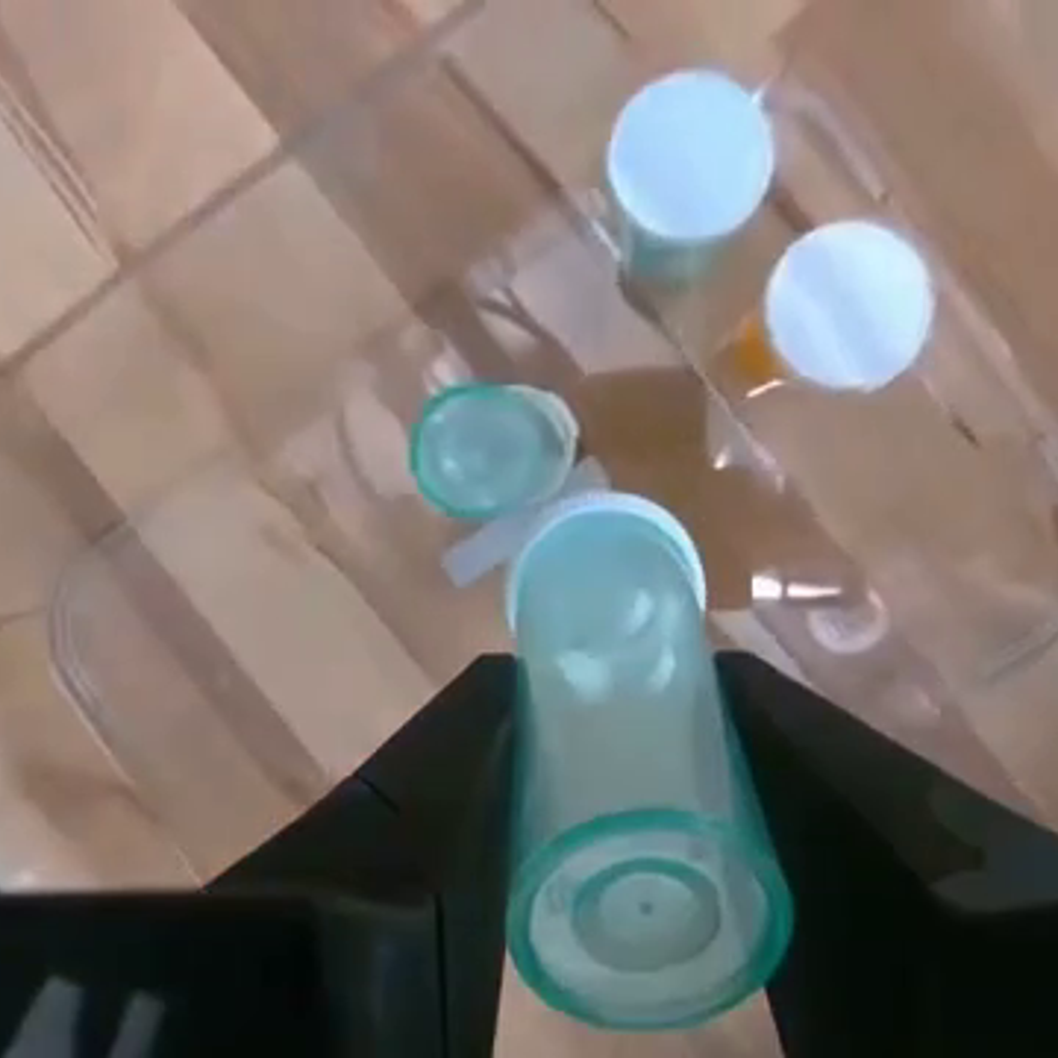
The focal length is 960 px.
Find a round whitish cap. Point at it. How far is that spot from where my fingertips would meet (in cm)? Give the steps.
Where the fingertips would meet: at (629, 690), depth ≈ 10.9 cm
Round whitish cap: at (847, 289), depth ≈ 14.8 cm
Ahead = object depth - fingertip depth = 14.8 - 10.9 = 3.9 cm
Right of the fingertips ≈ 3.8 cm
Down from the fingertips ≈ -5.6 cm
Straight-line distance = √(ahead² + right² + down²) = √(3.9² + 3.8² + (-5.6)²) = 7.8 cm
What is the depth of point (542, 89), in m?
0.21
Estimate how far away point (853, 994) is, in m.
0.07
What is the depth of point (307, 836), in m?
0.07
